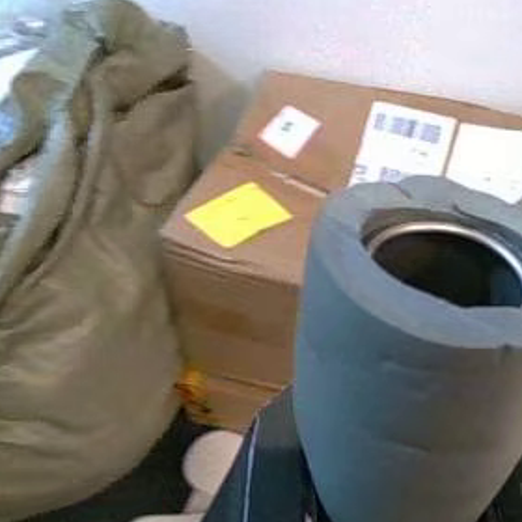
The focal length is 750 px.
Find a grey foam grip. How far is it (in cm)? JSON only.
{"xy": [425, 394], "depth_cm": 6.1}
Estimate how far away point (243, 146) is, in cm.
87.3
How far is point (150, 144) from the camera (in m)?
0.84
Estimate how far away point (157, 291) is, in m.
0.83
